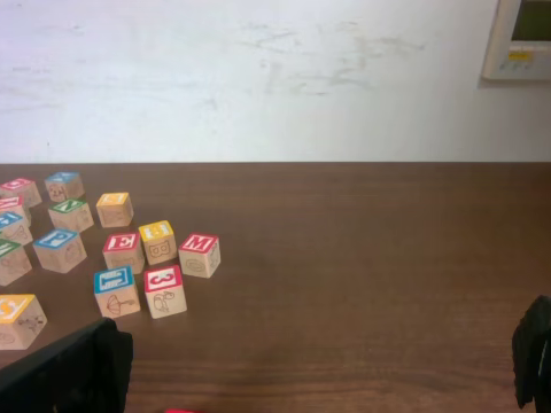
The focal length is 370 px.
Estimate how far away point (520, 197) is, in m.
0.545
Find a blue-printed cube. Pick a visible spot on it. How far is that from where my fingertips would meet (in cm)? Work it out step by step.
Where the fingertips would meet: at (302, 341), depth ≈ 9.5 cm
Blue-printed cube: at (57, 247), depth ≈ 36.2 cm
Forward = object depth - fingertip depth = 36.2 - 9.5 = 26.7 cm
Right of the fingertips ≈ -24.0 cm
Down from the fingertips ≈ 0.6 cm
Distance = √(forward² + right² + down²) = √(26.7² + (-24.0)² + 0.6²) = 35.9 cm
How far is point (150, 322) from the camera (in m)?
0.319
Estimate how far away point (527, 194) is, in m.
0.557
